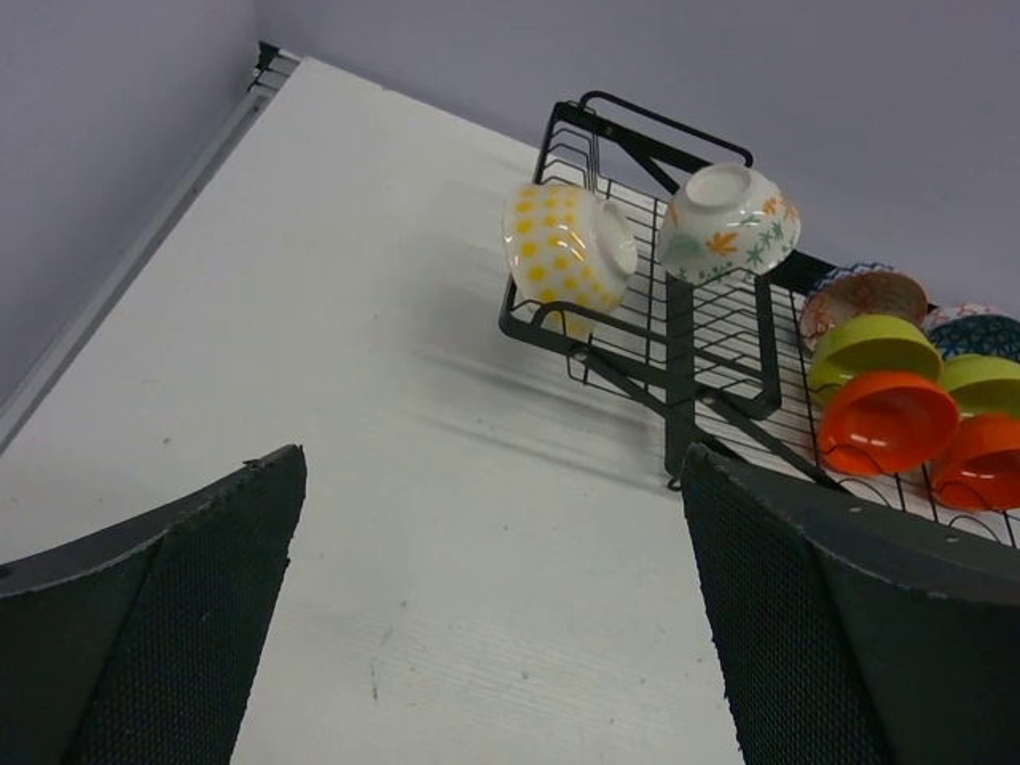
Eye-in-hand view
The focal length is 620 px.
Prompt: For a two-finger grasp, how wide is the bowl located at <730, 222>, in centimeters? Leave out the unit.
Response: 10.9

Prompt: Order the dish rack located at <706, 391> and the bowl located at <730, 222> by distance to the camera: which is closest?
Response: dish rack

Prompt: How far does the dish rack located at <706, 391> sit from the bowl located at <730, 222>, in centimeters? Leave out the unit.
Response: 15.1

